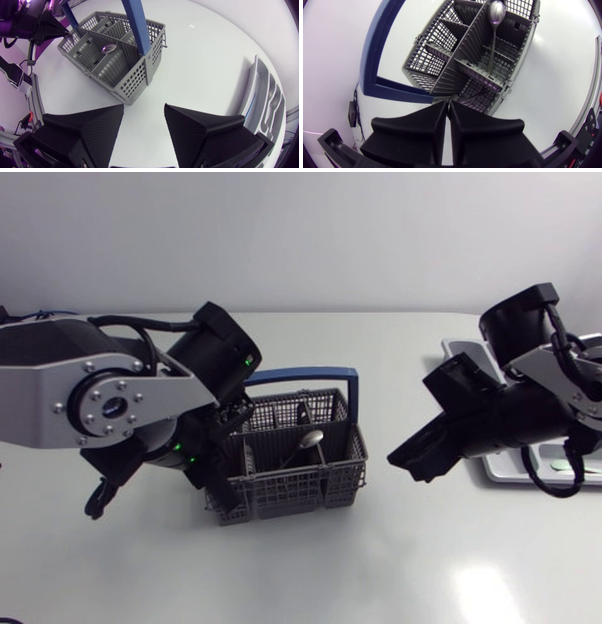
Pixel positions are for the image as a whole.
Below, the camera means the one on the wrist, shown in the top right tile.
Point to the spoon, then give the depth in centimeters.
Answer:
(496, 13), 12.6 centimeters

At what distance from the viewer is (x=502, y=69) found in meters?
0.199

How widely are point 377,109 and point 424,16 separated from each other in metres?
0.452

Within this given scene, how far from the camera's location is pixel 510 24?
142 mm

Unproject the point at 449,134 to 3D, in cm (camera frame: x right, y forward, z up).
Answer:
(0.5, 23.2, -14.3)

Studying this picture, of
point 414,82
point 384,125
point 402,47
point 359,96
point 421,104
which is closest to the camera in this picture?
point 384,125

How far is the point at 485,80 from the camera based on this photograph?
0.126 metres

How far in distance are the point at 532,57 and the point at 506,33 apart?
0.272ft

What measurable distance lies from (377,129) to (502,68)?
0.221 meters

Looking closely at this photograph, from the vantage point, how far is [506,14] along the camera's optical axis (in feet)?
0.434

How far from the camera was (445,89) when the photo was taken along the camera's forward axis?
0.531 ft

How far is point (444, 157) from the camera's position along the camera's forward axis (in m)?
0.225

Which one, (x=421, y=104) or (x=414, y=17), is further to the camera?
(x=414, y=17)

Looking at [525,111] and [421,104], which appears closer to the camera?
[525,111]

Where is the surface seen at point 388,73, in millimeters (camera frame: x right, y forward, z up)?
(-244, 383, 9)

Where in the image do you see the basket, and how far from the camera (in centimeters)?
(442, 86), 15.4 centimeters

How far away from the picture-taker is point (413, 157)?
0.029m

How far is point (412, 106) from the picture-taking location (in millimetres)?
297

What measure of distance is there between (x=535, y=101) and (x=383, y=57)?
56.9cm
